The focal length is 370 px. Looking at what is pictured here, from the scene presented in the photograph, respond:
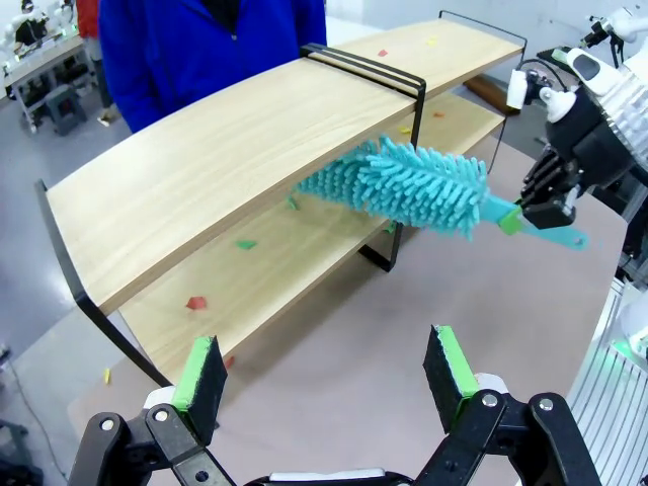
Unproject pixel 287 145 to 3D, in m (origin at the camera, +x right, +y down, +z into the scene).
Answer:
(-0.035, -0.099, 0.343)

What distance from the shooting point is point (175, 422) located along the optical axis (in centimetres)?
8.6

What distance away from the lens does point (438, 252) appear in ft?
2.27

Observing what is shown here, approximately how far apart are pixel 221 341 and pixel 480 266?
499 millimetres

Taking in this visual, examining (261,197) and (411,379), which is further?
(411,379)

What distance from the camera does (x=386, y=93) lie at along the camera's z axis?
412 mm

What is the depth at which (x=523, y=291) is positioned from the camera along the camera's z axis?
626 millimetres

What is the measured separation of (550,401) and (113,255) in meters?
0.29

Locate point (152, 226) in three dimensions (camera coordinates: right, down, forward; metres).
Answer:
(-0.141, -0.018, 0.280)

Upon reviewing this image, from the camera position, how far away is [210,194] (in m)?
0.30

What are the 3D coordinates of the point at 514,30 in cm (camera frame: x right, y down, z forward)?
(154.3, -175.7, 231.4)

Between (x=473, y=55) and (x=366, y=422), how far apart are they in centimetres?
61.3

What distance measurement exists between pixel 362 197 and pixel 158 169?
233 millimetres

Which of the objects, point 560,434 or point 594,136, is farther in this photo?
point 594,136

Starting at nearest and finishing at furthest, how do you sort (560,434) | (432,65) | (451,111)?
(560,434)
(432,65)
(451,111)

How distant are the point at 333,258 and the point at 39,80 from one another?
4.24 metres

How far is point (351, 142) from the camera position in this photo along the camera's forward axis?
35.7 cm

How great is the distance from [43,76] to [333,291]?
413.5 centimetres

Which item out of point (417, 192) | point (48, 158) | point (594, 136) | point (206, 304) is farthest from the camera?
point (48, 158)

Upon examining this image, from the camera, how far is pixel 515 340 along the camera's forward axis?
0.56 metres

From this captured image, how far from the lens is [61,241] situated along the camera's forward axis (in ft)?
0.81

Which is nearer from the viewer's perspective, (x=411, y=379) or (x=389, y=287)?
(x=411, y=379)

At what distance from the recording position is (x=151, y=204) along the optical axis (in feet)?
0.97
